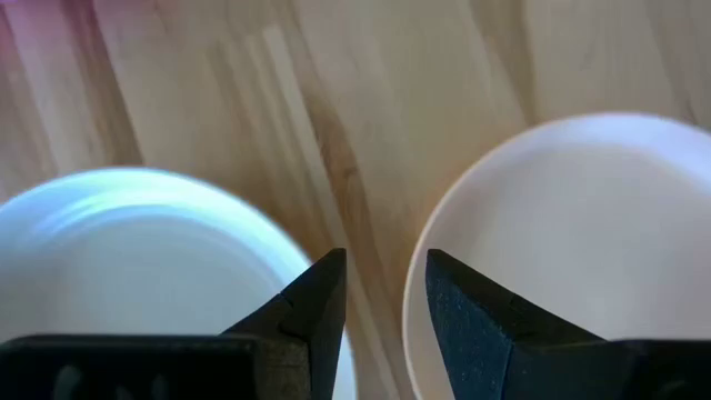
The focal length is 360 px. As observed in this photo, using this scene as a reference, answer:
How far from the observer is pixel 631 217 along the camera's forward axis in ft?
0.596

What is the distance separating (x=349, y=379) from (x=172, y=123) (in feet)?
0.496

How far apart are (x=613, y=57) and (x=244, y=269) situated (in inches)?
8.39

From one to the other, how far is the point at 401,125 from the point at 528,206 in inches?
3.00

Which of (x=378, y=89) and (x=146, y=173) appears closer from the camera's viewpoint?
(x=146, y=173)

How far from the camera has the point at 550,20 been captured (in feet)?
0.593

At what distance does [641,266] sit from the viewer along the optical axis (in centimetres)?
18.2

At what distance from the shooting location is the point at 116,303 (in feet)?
0.594

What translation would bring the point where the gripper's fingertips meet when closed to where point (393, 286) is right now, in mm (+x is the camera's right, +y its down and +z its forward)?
(8, 23, 73)

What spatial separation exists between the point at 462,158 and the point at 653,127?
9.3cm

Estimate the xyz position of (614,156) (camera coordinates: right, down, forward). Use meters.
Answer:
(0.131, -0.024, 0.181)

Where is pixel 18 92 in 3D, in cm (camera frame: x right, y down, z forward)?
(-17.4, -5.7, 18.3)

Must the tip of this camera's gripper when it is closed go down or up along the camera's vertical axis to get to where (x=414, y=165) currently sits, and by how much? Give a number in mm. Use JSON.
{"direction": "up", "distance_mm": 38}

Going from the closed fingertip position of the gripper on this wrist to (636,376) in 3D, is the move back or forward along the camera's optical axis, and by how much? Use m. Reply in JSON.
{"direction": "back", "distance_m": 0.072}

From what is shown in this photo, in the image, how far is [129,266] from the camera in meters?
0.177

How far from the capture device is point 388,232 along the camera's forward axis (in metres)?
0.183

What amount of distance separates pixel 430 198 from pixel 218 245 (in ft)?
0.352

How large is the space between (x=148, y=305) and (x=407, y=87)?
171mm

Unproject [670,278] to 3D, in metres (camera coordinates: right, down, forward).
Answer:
(0.160, 0.039, 0.182)

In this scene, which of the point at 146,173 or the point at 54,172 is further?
the point at 54,172

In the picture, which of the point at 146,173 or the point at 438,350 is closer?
the point at 146,173

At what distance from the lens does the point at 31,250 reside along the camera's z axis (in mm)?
165

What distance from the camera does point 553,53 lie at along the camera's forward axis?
18.1 cm

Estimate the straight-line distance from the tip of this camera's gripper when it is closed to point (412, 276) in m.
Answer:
0.071

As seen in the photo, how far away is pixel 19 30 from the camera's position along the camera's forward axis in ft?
0.599
